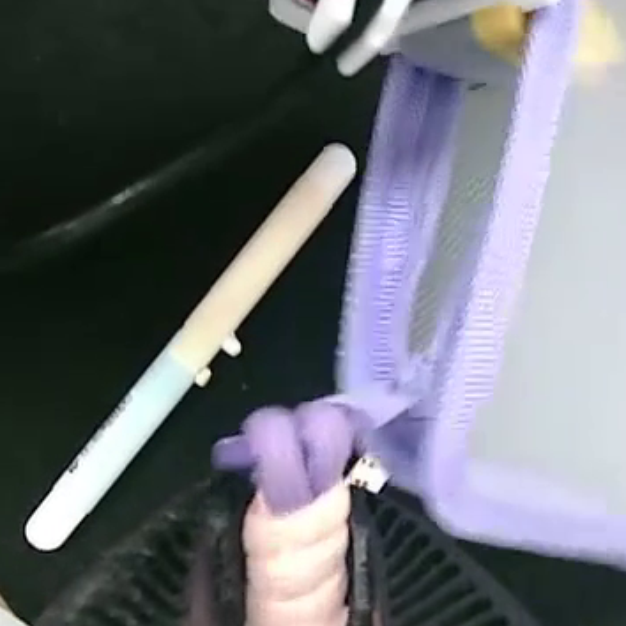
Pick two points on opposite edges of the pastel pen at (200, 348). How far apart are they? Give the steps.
Real span ≈ 14.6 cm
Edges: (41, 548), (354, 157)
Apparent span = √((354 - 41)² + (548 - 157)²) = 501 px
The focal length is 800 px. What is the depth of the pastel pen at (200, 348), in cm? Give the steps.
Depth = focal length · real span / apparent span = 800 · 14.6 / 501 = 23.3 cm
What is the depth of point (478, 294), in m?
0.156
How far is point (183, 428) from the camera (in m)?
0.237
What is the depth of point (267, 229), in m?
0.236
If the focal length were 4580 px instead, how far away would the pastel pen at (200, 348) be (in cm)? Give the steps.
Depth = focal length · real span / apparent span = 4580 · 14.6 / 501 = 133.5 cm
